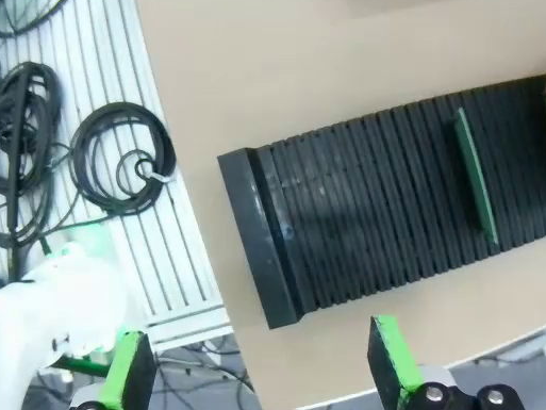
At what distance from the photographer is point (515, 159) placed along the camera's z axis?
13.93 inches

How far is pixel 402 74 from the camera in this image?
0.388 meters

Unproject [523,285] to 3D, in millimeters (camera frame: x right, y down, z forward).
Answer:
(290, 89, 374)

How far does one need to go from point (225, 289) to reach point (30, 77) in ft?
1.658

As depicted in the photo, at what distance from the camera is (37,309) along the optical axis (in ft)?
1.278

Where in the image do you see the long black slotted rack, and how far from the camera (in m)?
(385, 212), 0.370 m

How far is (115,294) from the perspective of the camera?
1.777ft

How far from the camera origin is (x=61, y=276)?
476 millimetres

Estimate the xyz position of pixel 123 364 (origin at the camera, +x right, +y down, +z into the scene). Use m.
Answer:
(-0.046, 0.048, 0.105)

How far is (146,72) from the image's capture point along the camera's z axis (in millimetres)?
579

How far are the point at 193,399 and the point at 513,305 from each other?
131.6 cm

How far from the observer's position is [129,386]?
3.94 inches

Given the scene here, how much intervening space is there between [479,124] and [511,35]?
5.52 inches

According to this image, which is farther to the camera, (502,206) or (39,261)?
(39,261)

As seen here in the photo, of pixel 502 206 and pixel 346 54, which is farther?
pixel 346 54

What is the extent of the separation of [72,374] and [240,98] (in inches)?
20.53

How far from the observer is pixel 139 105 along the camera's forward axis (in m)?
0.573
